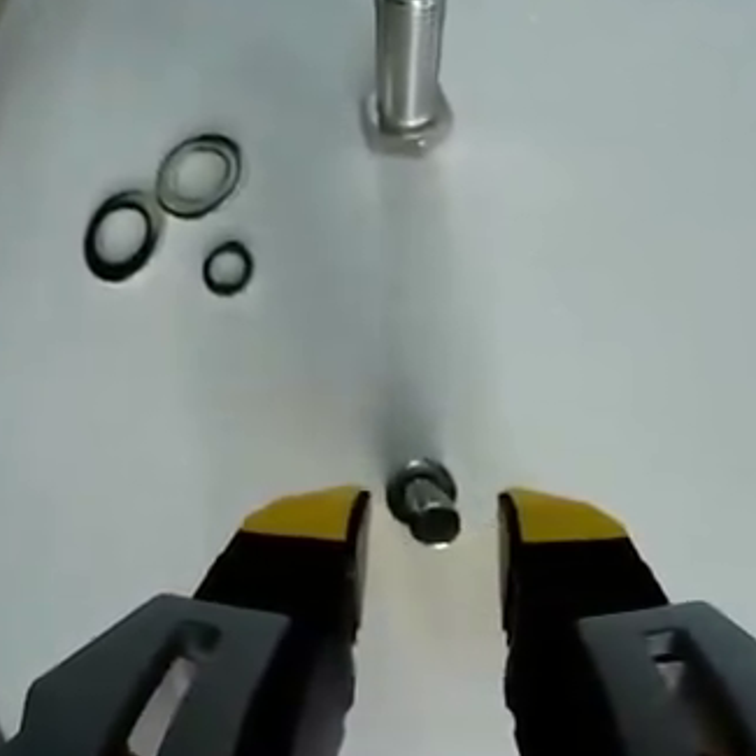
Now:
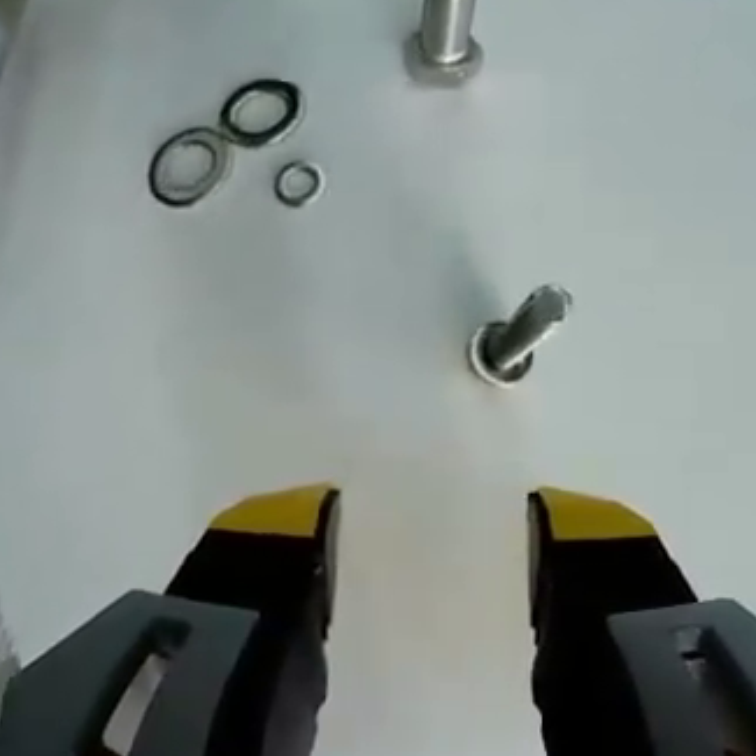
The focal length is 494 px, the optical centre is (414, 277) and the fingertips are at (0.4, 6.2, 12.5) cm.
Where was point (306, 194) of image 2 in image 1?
[236, 283]
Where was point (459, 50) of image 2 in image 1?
[421, 114]
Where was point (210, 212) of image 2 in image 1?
[141, 290]
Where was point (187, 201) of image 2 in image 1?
[120, 274]
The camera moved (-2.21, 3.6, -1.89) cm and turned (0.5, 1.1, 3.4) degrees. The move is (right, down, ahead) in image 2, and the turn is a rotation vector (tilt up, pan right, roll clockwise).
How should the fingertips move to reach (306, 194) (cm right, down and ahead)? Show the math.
In image 1: (236, 283)
Lens distortion: small
Without the rotation = (236, 283) rotated by (-0.5, -1.1, -3.4) degrees = (226, 298)
Parallax in y = 298 − 194 = 104 px
Pixels from centre = 298 − 277 = 21 px
Depth = (focal length × move down − pixels from centre × move ahead) / parallax = (494 × 3.6 − 21 × (-1.89)) / 104 = (1778.4 − (-39.69)) / 104 = 1818.09 / 104 = 17.5 cm
Right of the camera = (x − centre x) × depth / focal length = (306 − 414) × 17.5 / 494 = -3.8 cm
Down from the camera = (y − centre y) × depth / focal length = (194 − 277) × 17.5 / 494 = -2.9 cm
Offset = (right, down, depth) − fingertips = (-3.8, -2.9, 17.5) − (0.4, 6.2, 12.5) = (-4.2, -9.1, 5.0) cm
Is that point where the fingertips would close? no
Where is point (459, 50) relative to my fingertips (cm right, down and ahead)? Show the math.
In image 1: (421, 114)
Lens distortion: too large to triangulate
Estimated depth ≈ 18.1 cm
Right of the camera ≈ 1.8 cm
Down from the camera ≈ -9.0 cm
Offset = (right, down, depth) − fingertips = (1.8, -9.0, 18.1) − (0.4, 6.2, 12.5) = (1.4, -15.2, 5.6) cm
Is that point where the fingertips would close? no
